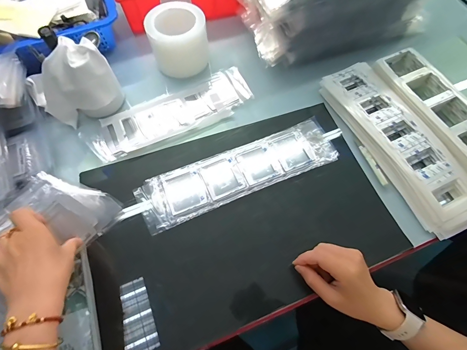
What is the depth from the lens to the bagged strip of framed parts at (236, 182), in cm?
46.3
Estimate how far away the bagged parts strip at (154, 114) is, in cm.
51.0
